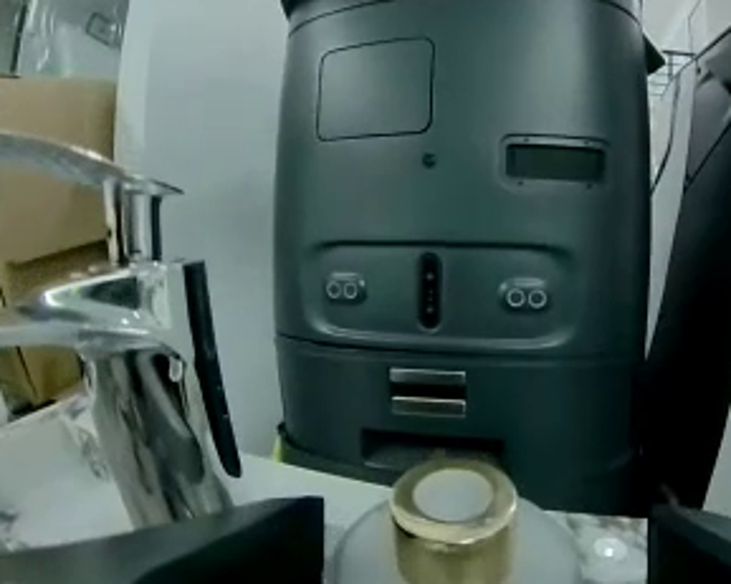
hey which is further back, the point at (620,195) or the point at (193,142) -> point at (193,142)
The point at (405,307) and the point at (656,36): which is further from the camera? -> point at (656,36)
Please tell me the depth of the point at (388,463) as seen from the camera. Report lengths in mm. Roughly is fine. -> 500
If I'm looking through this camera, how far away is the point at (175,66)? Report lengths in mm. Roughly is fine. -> 562
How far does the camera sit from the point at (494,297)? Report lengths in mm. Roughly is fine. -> 415
